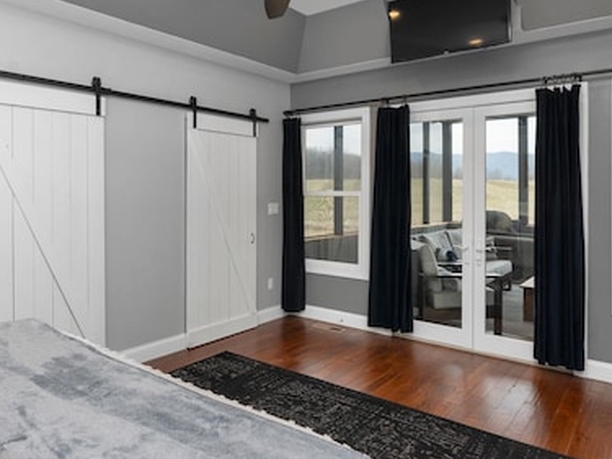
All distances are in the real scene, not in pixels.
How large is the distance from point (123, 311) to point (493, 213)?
319 cm

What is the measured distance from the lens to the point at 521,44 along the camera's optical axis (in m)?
3.98

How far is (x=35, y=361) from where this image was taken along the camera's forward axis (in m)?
1.74

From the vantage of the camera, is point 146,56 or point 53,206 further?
point 146,56

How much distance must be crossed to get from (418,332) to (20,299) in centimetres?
342

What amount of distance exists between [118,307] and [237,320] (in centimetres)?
139

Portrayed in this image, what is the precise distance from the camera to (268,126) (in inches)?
198

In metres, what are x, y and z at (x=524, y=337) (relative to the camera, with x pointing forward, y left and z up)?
(4.22, -1.78, -0.88)

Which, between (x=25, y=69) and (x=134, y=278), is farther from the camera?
(x=134, y=278)

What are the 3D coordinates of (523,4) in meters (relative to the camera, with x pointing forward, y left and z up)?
(3.53, -1.55, 1.64)

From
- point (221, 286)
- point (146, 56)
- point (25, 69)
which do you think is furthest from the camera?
point (221, 286)

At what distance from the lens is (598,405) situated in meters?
3.44

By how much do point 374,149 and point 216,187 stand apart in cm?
160

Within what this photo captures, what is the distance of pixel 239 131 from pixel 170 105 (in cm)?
86

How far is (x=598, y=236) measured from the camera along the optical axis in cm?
384

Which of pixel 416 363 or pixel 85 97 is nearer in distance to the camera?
pixel 85 97

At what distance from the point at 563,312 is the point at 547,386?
1.85 ft

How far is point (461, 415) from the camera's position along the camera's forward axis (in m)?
3.20

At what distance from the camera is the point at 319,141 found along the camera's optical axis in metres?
5.17

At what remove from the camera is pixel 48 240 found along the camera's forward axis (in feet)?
10.2

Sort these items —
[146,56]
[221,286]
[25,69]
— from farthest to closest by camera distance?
1. [221,286]
2. [146,56]
3. [25,69]

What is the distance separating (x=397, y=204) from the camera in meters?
4.60

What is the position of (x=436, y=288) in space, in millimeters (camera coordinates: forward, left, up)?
(4652, -1194, -535)
